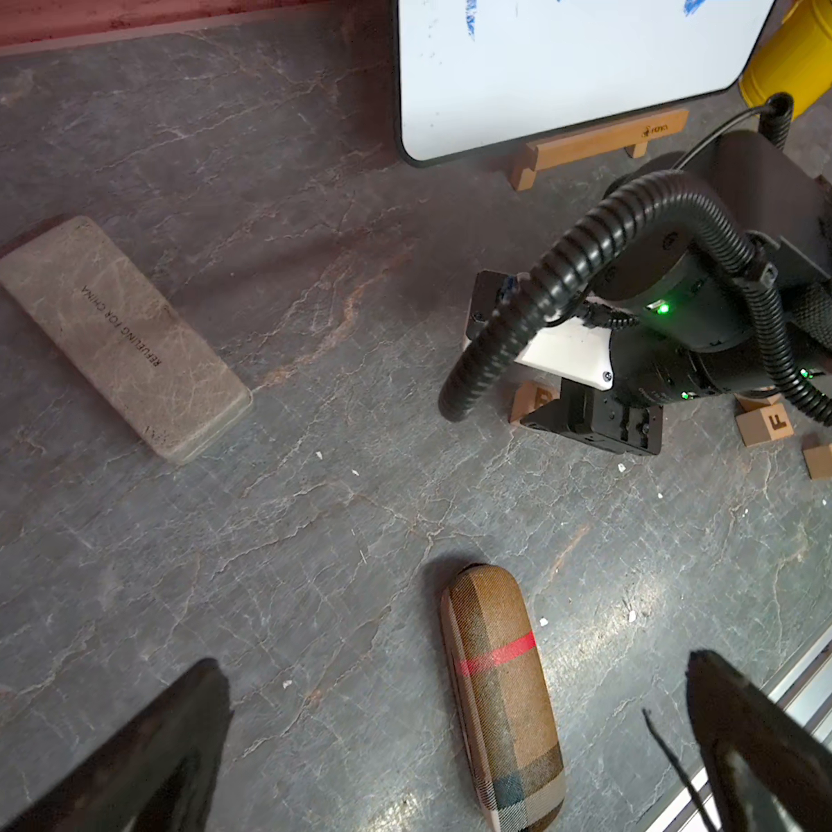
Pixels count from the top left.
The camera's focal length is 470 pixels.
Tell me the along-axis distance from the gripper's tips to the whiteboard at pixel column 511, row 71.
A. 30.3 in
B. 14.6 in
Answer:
B. 14.6 in
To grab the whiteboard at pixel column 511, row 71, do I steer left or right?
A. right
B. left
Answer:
A. right
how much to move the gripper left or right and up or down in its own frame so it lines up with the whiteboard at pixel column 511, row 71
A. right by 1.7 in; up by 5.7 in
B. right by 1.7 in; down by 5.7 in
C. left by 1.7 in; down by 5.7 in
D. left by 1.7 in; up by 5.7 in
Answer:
A. right by 1.7 in; up by 5.7 in
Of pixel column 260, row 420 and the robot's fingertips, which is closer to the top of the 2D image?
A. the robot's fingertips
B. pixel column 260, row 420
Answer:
B. pixel column 260, row 420
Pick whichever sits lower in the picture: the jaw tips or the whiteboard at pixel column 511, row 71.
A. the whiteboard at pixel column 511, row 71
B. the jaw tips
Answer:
B. the jaw tips
